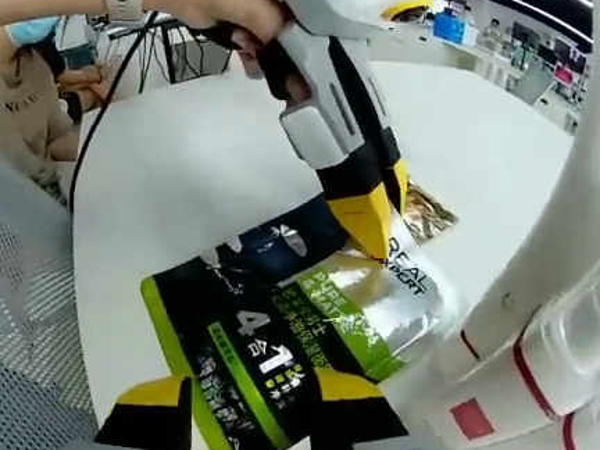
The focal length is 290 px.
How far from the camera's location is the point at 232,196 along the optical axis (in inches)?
8.07

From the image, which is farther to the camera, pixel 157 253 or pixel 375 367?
pixel 157 253

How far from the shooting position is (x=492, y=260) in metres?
0.18

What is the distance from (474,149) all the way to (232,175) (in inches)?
11.56

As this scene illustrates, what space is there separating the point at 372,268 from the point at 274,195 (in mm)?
89

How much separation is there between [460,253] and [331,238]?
96mm

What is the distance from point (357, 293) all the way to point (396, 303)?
0.02 m

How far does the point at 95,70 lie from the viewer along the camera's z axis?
1077 millimetres

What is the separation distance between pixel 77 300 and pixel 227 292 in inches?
3.69

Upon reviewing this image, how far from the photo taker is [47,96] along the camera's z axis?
44.0 cm

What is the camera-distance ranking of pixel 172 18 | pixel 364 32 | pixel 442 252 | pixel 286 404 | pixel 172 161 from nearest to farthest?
1. pixel 286 404
2. pixel 364 32
3. pixel 442 252
4. pixel 172 161
5. pixel 172 18

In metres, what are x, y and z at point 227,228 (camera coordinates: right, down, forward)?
(-0.046, 0.002, 0.182)

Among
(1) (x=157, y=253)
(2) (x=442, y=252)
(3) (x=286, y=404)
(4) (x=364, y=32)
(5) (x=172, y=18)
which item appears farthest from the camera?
(5) (x=172, y=18)

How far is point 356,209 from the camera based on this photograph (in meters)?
0.15

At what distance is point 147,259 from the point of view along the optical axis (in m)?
0.16

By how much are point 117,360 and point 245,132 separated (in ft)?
0.76

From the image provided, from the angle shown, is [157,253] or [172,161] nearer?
[157,253]

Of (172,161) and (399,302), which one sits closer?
(399,302)

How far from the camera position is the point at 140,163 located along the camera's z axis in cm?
23.4

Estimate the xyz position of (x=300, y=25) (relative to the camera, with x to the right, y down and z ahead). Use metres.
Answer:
(0.004, -0.087, 0.107)

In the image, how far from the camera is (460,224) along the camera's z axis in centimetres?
20.6

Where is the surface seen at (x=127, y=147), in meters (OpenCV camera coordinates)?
(-0.173, -0.083, 0.255)

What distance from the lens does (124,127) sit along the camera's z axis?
29.1cm
